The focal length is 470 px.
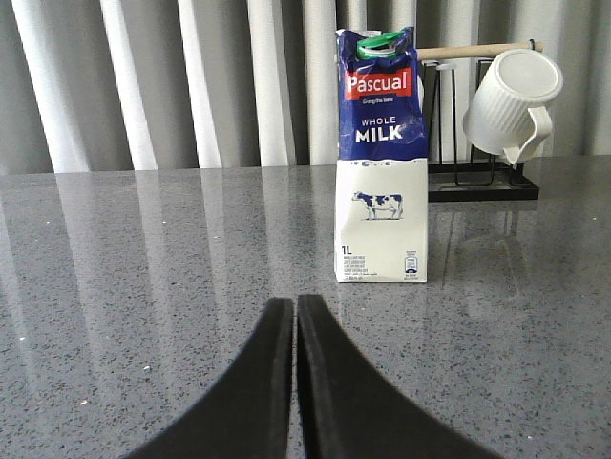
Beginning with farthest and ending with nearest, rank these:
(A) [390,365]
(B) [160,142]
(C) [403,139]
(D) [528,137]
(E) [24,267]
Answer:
(B) [160,142] > (D) [528,137] > (E) [24,267] > (C) [403,139] > (A) [390,365]

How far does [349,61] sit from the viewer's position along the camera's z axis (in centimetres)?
33.6

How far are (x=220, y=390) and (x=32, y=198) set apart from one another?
0.744 metres

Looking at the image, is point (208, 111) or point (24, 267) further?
point (208, 111)

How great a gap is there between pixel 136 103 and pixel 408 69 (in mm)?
556

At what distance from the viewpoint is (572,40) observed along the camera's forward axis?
0.682 m

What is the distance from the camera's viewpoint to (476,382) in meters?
0.282

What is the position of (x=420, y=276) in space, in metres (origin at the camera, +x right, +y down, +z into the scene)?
(0.095, 0.057, 0.388)

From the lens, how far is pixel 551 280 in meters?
0.385

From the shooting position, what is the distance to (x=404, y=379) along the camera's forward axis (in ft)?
0.947

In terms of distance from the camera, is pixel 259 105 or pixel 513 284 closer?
pixel 513 284

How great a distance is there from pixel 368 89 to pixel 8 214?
549mm

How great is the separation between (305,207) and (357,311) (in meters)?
0.244

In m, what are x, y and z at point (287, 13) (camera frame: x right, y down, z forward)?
(-0.028, -0.296, 0.717)

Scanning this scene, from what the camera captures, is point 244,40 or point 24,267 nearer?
point 24,267

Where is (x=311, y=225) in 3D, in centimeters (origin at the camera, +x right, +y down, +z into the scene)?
(0.6, 1.9, 52.8)

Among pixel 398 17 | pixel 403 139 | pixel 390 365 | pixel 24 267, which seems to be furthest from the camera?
pixel 398 17

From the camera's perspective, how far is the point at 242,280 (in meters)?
0.418

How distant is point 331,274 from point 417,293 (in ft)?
0.252

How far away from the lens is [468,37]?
66.2 cm

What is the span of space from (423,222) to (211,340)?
0.185 m

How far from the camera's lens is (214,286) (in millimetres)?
412

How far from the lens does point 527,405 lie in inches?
10.33
